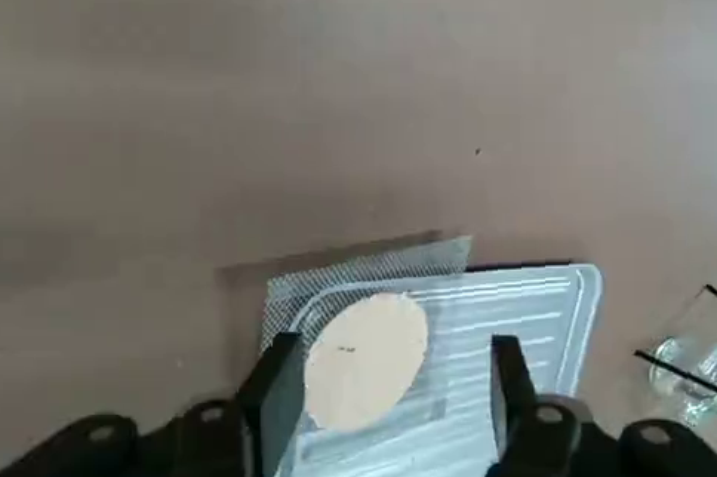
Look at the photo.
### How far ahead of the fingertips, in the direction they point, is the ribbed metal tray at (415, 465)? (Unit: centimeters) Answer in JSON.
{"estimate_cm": 20.7}

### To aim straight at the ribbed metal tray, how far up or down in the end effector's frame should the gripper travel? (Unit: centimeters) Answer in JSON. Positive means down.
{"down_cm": 17.3}

